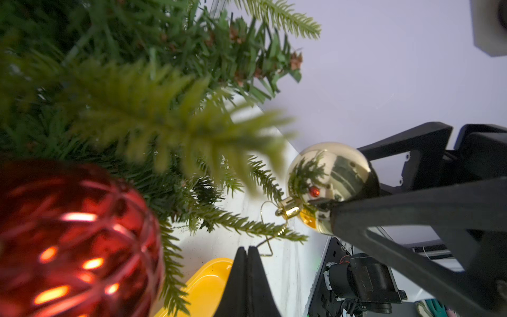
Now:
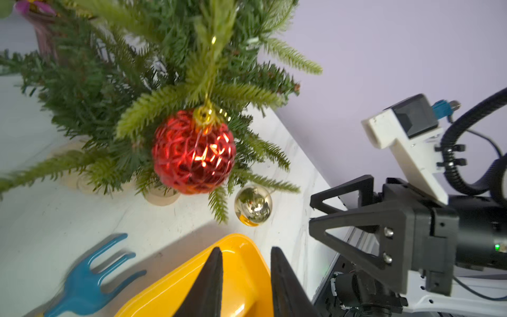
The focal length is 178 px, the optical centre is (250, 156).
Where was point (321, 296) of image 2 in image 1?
[316, 293]
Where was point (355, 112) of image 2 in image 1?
[337, 87]
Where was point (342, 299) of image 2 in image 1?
[337, 292]
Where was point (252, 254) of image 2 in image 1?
hidden
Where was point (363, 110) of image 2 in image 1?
[345, 84]
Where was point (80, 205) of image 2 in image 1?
out of view
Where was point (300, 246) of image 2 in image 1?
[289, 244]
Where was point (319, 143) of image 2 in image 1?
[299, 124]
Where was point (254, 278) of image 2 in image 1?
hidden
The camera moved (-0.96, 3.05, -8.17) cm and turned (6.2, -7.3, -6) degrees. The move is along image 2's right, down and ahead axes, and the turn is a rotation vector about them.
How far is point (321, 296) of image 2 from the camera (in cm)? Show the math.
In image 1: (316, 293)
Lens distortion: small, but non-square pixels can throw off triangulation
Depth ≈ 41.4 cm
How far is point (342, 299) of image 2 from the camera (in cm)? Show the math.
In image 1: (337, 292)
Lens distortion: small, but non-square pixels can throw off triangulation
Depth ≈ 40.7 cm
